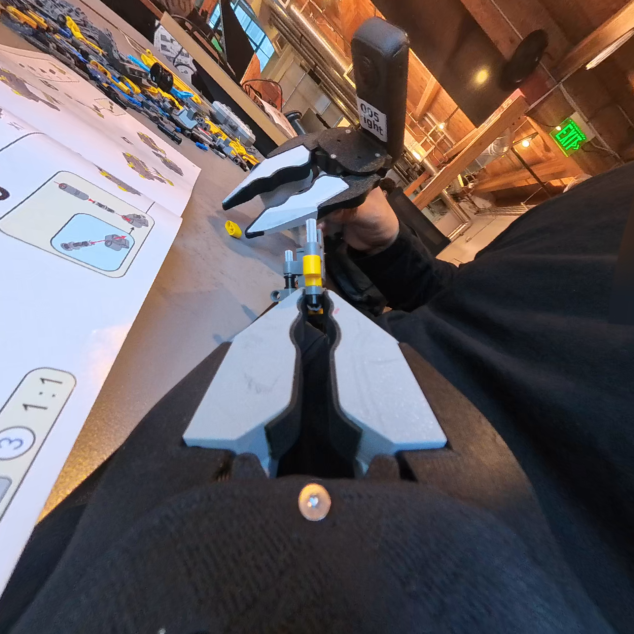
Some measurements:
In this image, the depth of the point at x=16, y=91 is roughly 12 cm.
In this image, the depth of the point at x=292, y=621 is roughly 4 cm.
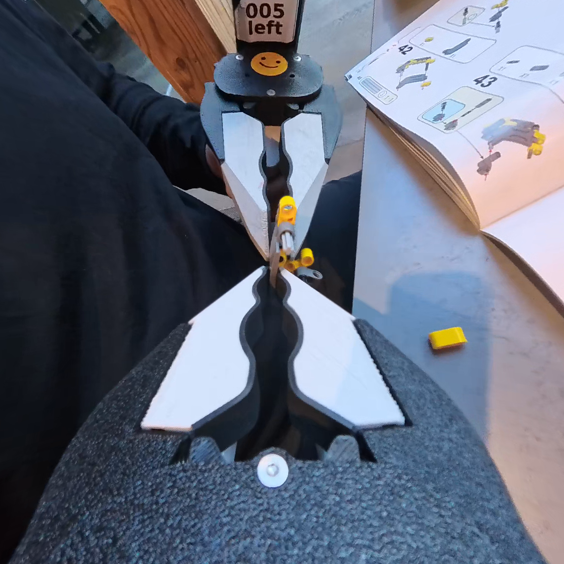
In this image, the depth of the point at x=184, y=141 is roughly 28 cm.
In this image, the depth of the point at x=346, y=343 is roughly 9 cm.
